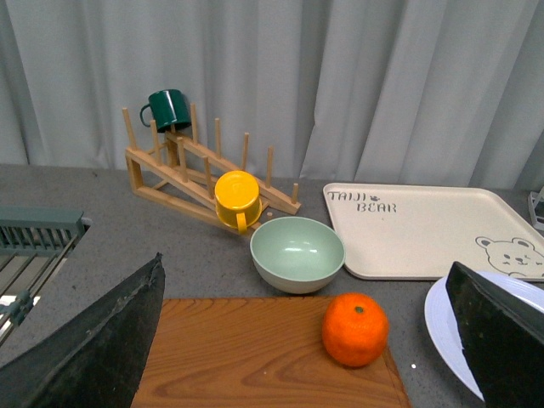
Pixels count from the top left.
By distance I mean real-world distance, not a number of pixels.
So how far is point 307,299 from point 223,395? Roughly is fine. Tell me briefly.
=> About 166 millimetres, straight-line.
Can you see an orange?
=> yes
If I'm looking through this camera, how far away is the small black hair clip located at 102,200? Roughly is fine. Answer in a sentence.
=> I'd need a view that shows the small black hair clip, and this one doesn't.
